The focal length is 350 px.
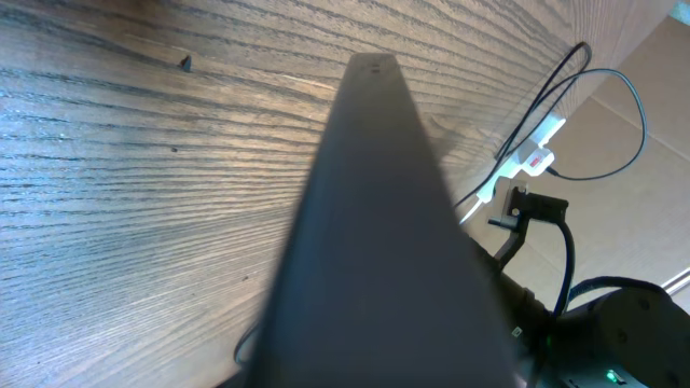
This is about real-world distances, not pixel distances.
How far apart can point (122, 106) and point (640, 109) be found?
1.054 meters

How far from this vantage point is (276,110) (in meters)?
0.133

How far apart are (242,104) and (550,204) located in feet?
0.831

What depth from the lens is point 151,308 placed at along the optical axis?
0.576 ft

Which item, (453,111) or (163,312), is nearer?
(163,312)

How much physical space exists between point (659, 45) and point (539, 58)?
0.743 meters

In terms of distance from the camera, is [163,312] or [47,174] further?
[163,312]

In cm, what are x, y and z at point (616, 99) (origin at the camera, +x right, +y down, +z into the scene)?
(65.7, -23.2, 84.3)

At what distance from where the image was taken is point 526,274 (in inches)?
39.34

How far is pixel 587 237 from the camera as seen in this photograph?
90.4 cm

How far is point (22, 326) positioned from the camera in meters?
0.124

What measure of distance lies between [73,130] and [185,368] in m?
0.248

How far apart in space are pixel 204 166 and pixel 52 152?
4.7 centimetres

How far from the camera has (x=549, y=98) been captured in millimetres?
505

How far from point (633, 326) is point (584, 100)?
0.834 m

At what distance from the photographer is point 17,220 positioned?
0.311ft

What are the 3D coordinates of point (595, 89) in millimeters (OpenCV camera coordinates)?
(621, -261, 862)

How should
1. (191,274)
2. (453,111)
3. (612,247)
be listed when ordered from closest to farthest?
(191,274) < (453,111) < (612,247)

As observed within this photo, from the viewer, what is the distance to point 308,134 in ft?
0.523

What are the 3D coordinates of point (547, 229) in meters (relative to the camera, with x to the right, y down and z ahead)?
(0.553, 0.094, 0.958)

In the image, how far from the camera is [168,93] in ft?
0.322

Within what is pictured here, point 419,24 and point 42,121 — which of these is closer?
point 42,121

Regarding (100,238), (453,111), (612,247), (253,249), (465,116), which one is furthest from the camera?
(612,247)
